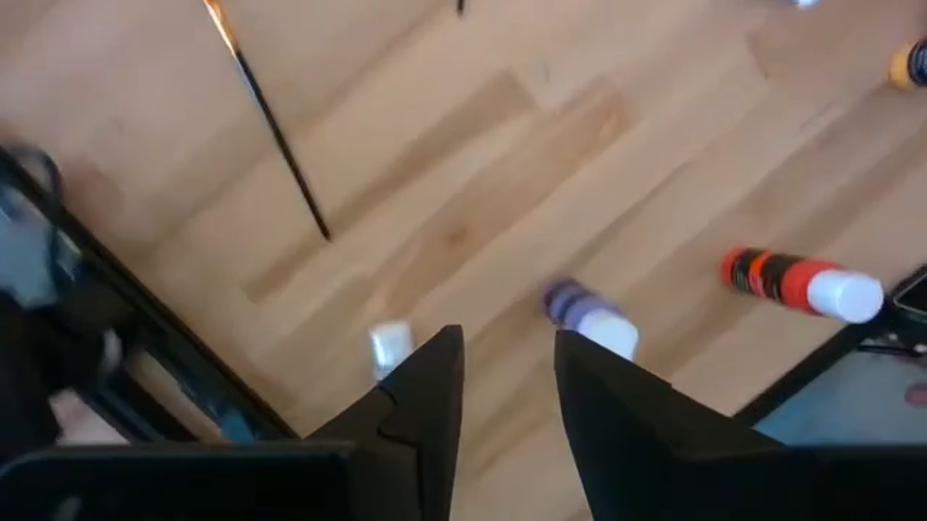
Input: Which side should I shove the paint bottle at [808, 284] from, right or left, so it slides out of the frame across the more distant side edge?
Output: right
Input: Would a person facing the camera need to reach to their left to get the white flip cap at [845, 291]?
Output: yes
